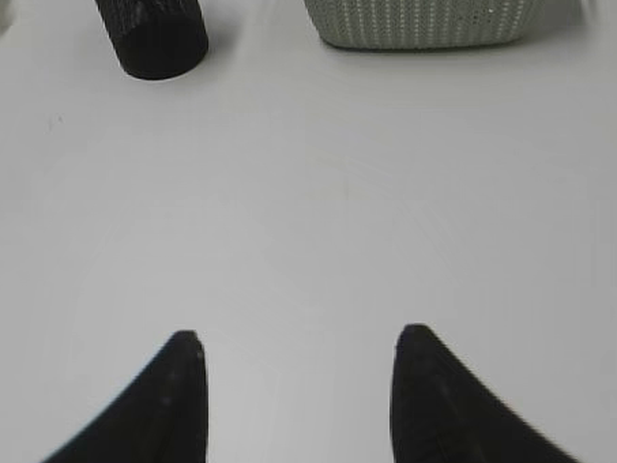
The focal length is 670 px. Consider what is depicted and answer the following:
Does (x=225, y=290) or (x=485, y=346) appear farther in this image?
(x=225, y=290)

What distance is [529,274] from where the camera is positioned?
1.244ft

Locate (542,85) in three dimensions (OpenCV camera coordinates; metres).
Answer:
(0.164, -0.103, 0.472)

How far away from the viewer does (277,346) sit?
37.0 centimetres

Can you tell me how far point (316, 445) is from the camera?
33.4cm

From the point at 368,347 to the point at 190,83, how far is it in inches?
10.49

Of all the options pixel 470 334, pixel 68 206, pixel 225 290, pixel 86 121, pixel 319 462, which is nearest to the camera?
pixel 319 462

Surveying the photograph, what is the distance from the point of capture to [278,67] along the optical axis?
518mm

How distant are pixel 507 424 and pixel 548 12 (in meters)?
0.500

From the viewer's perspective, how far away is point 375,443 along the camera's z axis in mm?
331

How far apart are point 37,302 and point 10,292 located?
22 millimetres

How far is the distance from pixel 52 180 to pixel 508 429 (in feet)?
1.451

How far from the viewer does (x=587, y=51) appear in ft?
1.602

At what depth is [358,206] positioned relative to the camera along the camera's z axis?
42.4 cm

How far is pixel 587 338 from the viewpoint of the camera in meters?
0.352

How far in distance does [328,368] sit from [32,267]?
0.205m

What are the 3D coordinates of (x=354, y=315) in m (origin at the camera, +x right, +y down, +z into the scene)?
(0.026, 0.047, 0.376)

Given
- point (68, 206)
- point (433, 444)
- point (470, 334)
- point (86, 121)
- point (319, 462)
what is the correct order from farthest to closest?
1. point (86, 121)
2. point (68, 206)
3. point (470, 334)
4. point (319, 462)
5. point (433, 444)

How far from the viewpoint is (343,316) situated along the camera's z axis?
377 mm

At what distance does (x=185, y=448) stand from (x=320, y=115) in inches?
15.63

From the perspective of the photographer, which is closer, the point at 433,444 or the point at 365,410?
the point at 433,444

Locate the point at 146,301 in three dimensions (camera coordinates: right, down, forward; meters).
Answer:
(-0.097, 0.042, 0.400)

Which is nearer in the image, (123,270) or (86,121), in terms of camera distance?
(123,270)
